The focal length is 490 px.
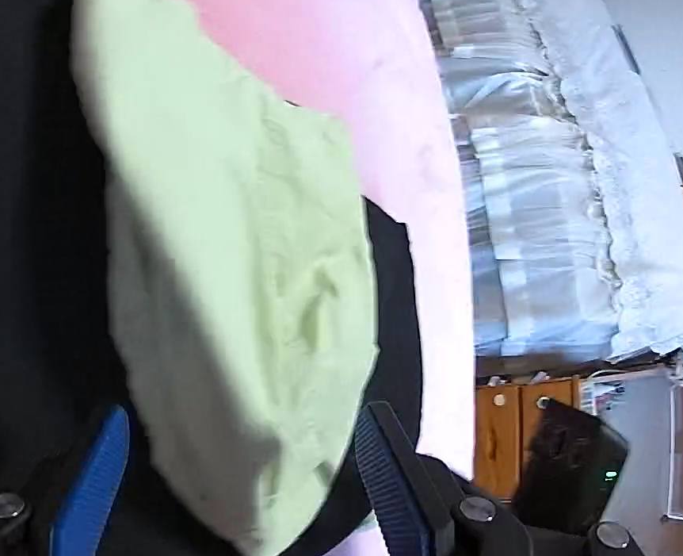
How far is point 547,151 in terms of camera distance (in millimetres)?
1328

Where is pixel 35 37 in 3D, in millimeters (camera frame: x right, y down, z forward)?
(-114, -97, 147)

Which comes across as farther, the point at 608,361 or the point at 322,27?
the point at 608,361

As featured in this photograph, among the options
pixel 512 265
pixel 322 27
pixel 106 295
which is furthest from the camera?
pixel 512 265

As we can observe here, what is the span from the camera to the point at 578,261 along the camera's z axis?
1.26 metres

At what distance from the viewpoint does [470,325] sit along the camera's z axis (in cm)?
81.8

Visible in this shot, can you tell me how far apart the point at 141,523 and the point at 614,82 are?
1856mm

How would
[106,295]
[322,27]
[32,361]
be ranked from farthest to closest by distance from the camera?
[322,27], [106,295], [32,361]

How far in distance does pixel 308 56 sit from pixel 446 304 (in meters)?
0.39

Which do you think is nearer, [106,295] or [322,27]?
[106,295]

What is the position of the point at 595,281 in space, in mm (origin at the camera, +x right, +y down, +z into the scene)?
(727, 5, 1258)

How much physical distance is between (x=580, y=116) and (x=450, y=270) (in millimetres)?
1047

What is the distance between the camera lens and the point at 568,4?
155.4 cm

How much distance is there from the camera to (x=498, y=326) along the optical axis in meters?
1.29

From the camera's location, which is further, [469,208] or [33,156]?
[469,208]

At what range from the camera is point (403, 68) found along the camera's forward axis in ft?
2.37

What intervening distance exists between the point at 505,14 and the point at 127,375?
5.858ft

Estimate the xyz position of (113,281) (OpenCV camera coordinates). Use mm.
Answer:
(-82, 1, 164)

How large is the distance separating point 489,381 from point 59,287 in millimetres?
1332

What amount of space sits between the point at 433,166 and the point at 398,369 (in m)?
0.40

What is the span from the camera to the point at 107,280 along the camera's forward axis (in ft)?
0.55

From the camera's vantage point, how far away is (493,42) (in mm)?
1468

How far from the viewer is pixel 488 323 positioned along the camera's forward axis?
1303 millimetres
